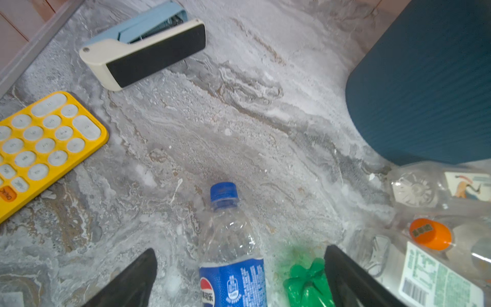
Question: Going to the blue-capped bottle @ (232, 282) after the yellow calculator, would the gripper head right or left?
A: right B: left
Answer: A

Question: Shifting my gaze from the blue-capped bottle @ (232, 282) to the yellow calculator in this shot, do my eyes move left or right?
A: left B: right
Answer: A

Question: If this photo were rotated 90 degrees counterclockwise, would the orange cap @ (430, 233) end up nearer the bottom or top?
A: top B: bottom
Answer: A

